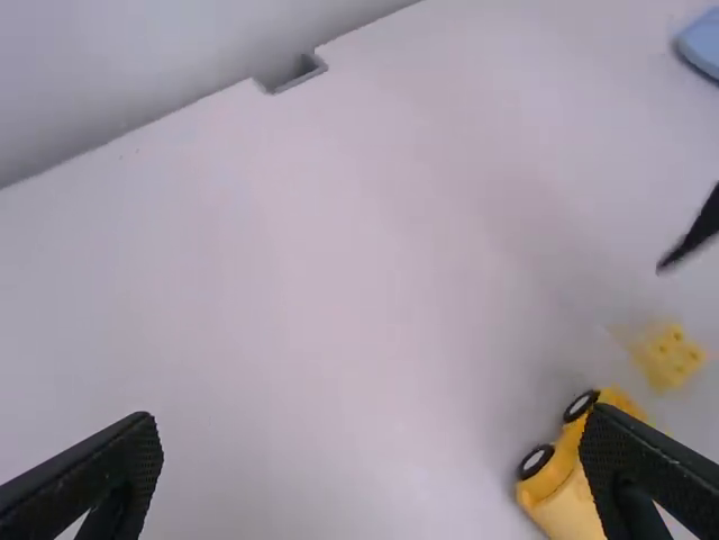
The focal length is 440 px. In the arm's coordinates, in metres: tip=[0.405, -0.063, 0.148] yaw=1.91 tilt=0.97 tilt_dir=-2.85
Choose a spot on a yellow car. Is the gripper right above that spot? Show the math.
Yellow car: at (553, 486)
Going straight down, the gripper lands at: (351, 487)
Offset right in the image ≈ 0.108 m
Offset up in the image ≈ -0.002 m
Image right, in the arm's axes = (cos(yaw), sin(yaw)) = (cos(1.91), sin(1.91)) = (-0.333, 0.943)
Image up, in the arm's axes = (-sin(yaw), cos(yaw)) = (-0.943, -0.333)
Move = offset right × image right + offset up × image up = 0.108 × (-0.333, 0.943) + (-0.002) × (-0.943, -0.333) = (-0.034, 0.103) m
New position = tip + move = (0.405, -0.063) + (-0.034, 0.103) = (0.371, 0.040) m
Length of the move = √((-0.034)² + 0.103²) = 0.108 m
Lined up (within 0.02 m)? 0.108 ≥ 0.02, so no
